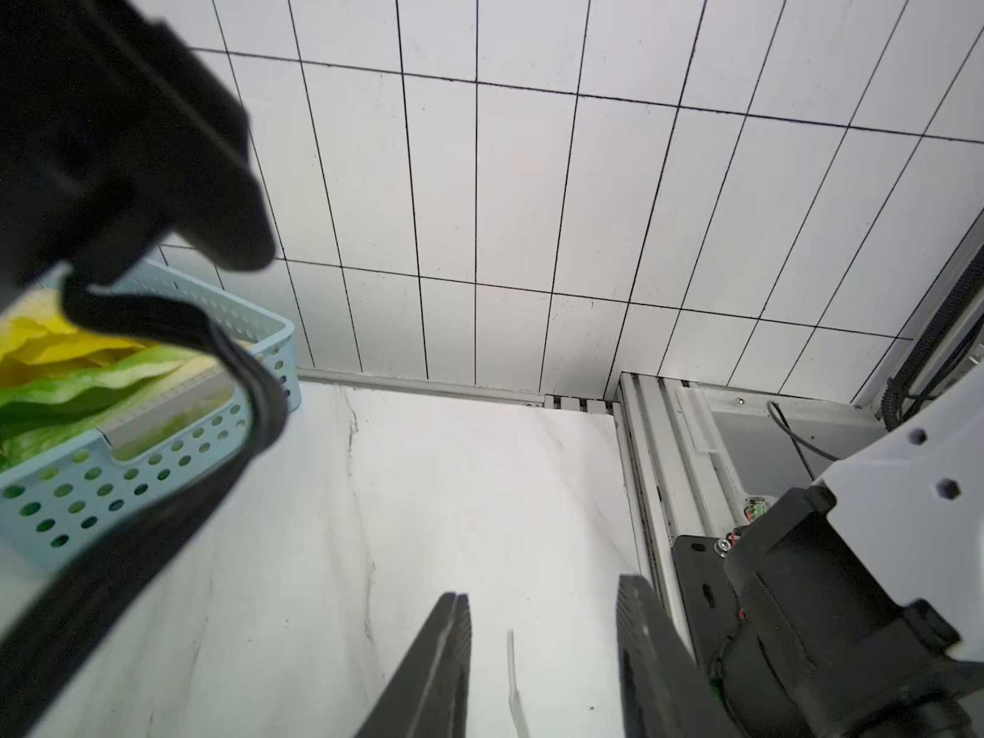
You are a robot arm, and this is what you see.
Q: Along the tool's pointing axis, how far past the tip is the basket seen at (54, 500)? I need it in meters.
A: approx. 0.121 meters
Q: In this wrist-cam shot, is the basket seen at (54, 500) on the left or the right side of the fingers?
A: left
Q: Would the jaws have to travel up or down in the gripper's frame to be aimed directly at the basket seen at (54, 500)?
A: down
